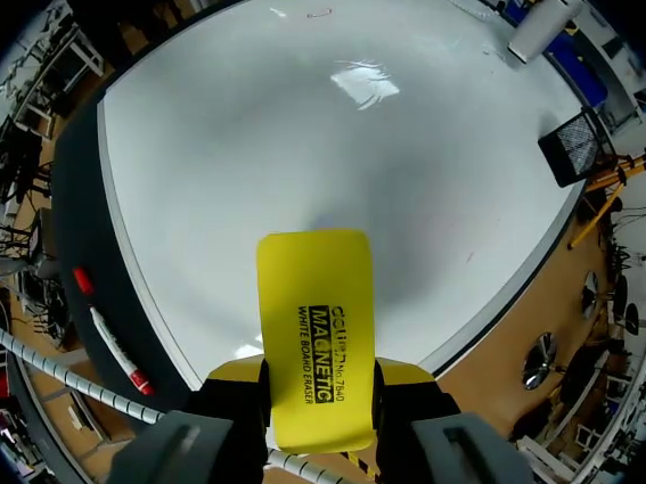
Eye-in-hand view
Operator: Depth to point (x=231, y=230), please. I need it in centimetres. Format: JSON
Robot: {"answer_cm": 18.8}
Operator: Distance between point (x=392, y=121) and the eraser at (x=316, y=319) please
I need it in centimetres. Format: JSON
Robot: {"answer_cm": 19.5}
Operator: Tell me the distance from the camera to the eraser at (x=316, y=319). I need it in centimetres. Format: JSON
Robot: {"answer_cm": 8.9}
Operator: Report the depth difference of point (x=165, y=262) with respect to point (x=351, y=319). I need it in centimetres. Format: JSON
Robot: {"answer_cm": 9.5}
